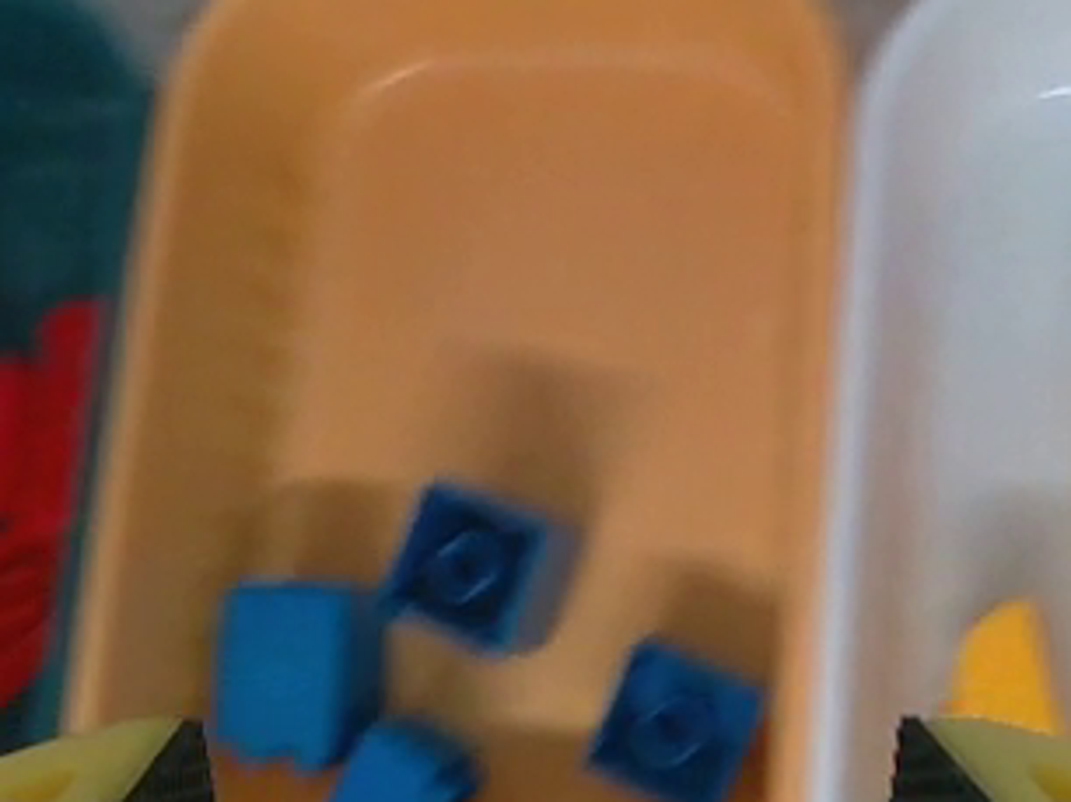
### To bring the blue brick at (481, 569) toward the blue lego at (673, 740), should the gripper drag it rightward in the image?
Yes

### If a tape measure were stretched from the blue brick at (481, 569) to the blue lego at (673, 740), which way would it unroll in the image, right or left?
Right

